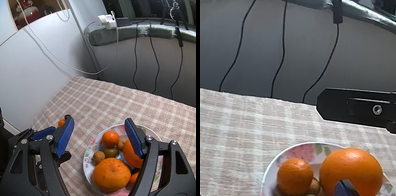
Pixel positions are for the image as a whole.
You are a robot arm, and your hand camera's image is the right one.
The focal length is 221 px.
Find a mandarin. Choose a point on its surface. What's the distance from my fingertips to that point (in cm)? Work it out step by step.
Where the fingertips would meet: pixel (266, 182), depth ≈ 13.1 cm
Mandarin: pixel (295, 175), depth ≈ 20.6 cm
Ahead = object depth - fingertip depth = 20.6 - 13.1 = 7.5 cm
Right of the fingertips ≈ 2.7 cm
Down from the fingertips ≈ 1.4 cm
Straight-line distance = sqrt(ahead^2 + right^2 + down^2) = sqrt(7.5^2 + 2.7^2 + 1.4^2) = 8.1 cm
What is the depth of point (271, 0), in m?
0.40
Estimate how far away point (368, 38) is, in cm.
44.9
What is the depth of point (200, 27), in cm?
42.6
